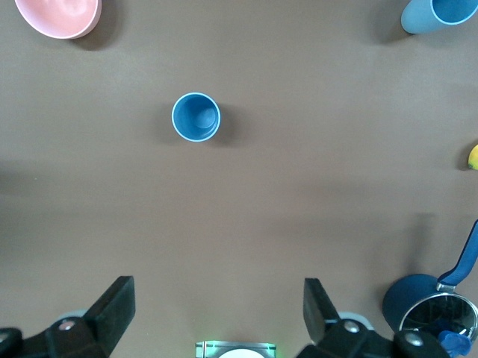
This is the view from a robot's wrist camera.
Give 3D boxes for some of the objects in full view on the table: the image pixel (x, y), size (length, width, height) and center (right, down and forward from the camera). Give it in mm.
blue cup: [196, 117], [79, 72, 94], [-74, -112, 524] mm

